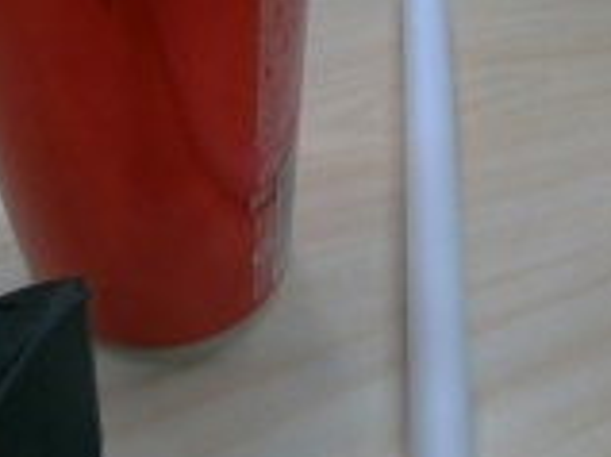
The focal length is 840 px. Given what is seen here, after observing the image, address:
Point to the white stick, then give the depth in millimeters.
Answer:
[439, 328], 172 millimeters

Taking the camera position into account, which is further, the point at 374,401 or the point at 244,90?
the point at 374,401

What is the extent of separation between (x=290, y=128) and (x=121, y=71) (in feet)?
0.130

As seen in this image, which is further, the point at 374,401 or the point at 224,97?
the point at 374,401

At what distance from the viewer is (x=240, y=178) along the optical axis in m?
0.143

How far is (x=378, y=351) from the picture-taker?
0.576 feet

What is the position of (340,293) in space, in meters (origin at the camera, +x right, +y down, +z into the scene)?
(0.008, 0.015, 0.184)

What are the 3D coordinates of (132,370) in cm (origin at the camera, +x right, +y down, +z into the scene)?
(-3.5, 2.9, 16.9)

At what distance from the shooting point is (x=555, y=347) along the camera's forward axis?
0.178 meters

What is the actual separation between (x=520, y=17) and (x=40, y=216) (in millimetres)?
162

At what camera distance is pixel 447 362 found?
16.8 cm

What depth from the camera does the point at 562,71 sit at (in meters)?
0.234

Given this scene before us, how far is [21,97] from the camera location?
122mm

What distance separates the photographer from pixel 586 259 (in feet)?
0.635

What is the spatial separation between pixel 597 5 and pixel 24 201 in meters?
0.187

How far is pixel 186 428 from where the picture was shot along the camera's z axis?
162 mm

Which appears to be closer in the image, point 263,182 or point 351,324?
point 263,182

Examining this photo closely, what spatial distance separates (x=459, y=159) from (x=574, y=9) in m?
0.081
